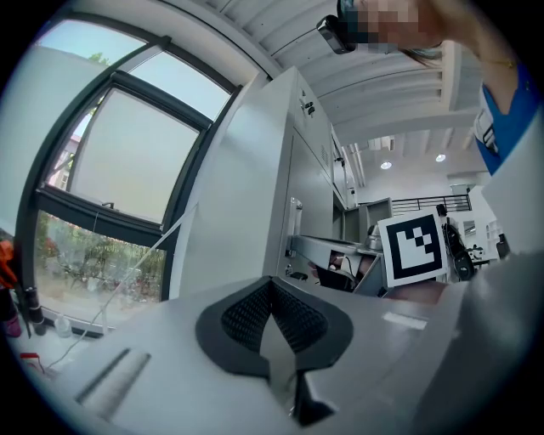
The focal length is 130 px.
For the spot at pixel (376, 162) versus the spot at pixel (326, 138), the deeper object is the spot at pixel (376, 162).
Relative to the camera, the spot at pixel (329, 266) sits at a depth of 5.7 inches.
The photo places the spot at pixel (388, 174) at a depth of 164.4 inches.
From the lens, the spot at pixel (274, 263) is about 7.2 inches away.
From the viewpoint of this photo, the spot at pixel (178, 177) is 26.9 inches away.
The photo places the spot at pixel (178, 123) at a depth of 27.1 inches.
Going straight from the spot at pixel (376, 162) to the spot at pixel (329, 266) covers 259.6 inches.
